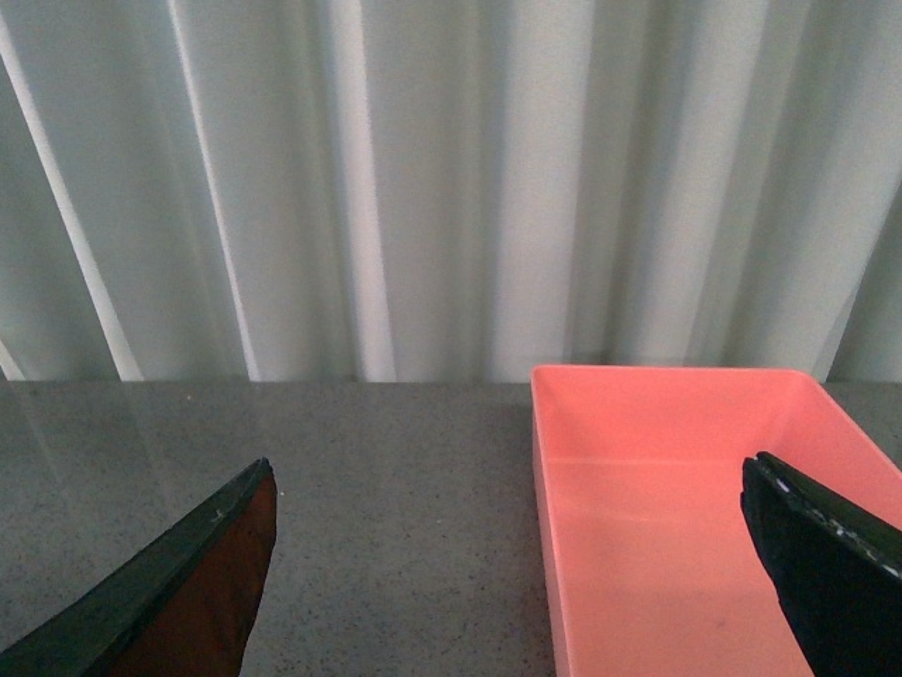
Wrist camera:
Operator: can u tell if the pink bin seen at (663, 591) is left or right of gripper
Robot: Right, that's it.
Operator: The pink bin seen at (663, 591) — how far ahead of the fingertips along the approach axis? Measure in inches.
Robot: The pink bin seen at (663, 591) is 7.6 inches ahead.
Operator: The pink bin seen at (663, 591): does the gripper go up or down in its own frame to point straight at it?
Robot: In the gripper's own frame, pointing straight at the pink bin seen at (663, 591) requires the gripper to move down.
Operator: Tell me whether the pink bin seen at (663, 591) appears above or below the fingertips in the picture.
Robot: The pink bin seen at (663, 591) appears below the fingertips in the picture.
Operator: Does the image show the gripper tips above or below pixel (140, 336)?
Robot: In the image, the gripper tips are below pixel (140, 336).
